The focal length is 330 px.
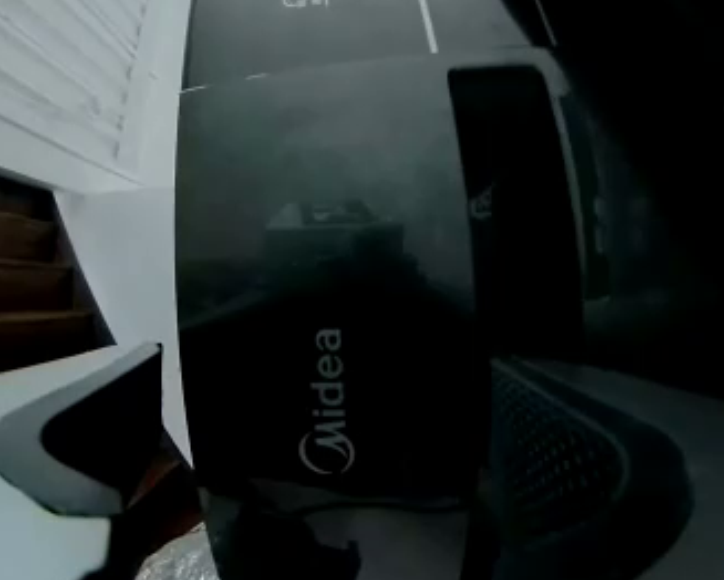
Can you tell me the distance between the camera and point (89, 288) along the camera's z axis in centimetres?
141.0

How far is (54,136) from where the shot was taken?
1211 mm

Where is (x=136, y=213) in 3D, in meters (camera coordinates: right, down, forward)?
(-1.180, -0.349, 1.499)

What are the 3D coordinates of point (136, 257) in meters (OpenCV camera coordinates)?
(-1.126, -0.112, 1.477)

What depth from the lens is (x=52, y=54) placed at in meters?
1.198

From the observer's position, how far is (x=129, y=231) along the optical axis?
148.7 cm

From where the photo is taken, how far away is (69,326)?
1.242m

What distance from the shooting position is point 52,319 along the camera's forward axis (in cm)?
113.1

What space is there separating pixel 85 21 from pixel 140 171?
121.8cm

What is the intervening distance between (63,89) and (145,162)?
33.03 inches

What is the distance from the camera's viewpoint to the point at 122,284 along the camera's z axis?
4.780 ft

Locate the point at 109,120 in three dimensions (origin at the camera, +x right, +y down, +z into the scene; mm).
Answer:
(-1897, -1179, 1875)

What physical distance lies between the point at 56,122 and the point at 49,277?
1.054 meters

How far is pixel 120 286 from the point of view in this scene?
4.771 ft

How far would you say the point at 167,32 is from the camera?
224.8 cm
